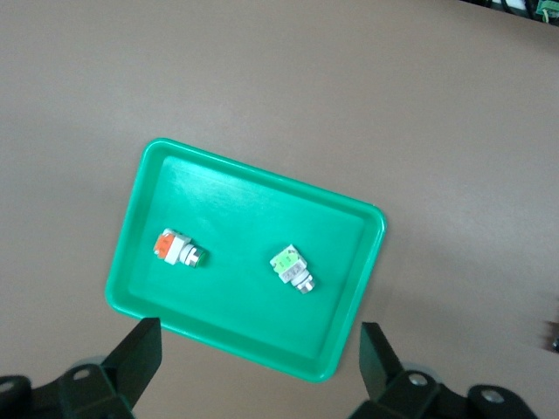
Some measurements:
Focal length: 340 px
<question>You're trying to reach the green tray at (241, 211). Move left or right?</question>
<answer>left</answer>
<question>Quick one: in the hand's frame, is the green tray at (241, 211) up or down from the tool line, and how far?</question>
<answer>up by 1.5 inches</answer>
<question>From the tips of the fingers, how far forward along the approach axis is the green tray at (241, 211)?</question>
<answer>12.3 inches</answer>
